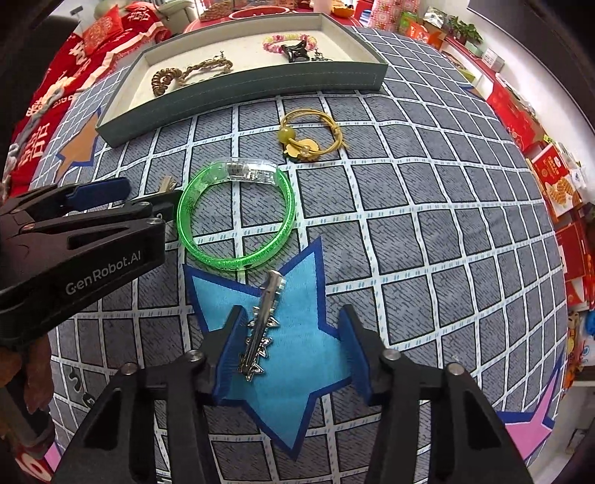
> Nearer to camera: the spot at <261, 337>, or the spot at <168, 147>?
the spot at <261, 337>
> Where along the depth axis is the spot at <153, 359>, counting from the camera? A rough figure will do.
approx. 12 centimeters
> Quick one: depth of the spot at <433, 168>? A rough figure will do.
approx. 15 centimeters
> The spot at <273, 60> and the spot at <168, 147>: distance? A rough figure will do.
approx. 16 centimeters
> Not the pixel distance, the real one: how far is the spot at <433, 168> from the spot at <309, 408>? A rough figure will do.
approx. 20 centimeters
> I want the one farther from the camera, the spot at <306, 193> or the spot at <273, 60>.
the spot at <273, 60>
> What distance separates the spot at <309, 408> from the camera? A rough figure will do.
approx. 11 centimeters
